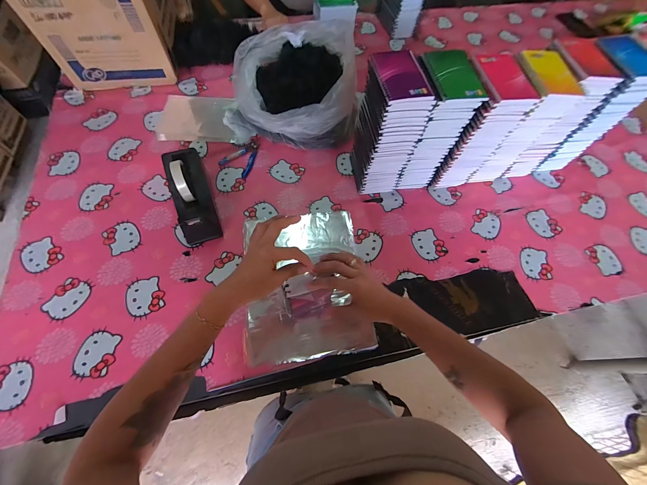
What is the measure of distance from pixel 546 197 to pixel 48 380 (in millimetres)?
1213

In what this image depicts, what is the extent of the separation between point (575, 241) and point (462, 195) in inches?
11.86

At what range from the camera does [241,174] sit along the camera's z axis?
2.357 feet

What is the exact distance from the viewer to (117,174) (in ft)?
2.310

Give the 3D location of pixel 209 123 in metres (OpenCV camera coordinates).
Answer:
(-0.375, -0.391, 0.892)

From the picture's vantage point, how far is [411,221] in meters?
0.687

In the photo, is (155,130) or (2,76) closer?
(155,130)

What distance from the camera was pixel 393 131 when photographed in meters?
0.522

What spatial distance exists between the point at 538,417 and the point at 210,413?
1342 mm

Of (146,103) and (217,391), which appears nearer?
(217,391)

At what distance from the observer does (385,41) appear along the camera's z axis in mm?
1034

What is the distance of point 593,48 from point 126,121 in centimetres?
116.1

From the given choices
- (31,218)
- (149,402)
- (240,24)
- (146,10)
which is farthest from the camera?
(240,24)

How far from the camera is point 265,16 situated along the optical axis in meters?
0.917

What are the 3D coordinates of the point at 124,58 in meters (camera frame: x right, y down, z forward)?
(-0.571, -0.527, 0.779)

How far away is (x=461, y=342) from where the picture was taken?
15.89 inches

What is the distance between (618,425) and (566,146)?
1663mm

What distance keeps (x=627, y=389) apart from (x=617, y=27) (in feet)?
5.332

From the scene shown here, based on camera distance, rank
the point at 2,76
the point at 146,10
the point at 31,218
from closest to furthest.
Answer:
the point at 31,218, the point at 146,10, the point at 2,76

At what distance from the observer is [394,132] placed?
525mm

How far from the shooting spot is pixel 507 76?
20.25 inches

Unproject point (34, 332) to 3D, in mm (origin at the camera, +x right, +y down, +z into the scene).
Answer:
(-565, 177, 532)

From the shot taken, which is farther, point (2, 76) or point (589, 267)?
point (2, 76)
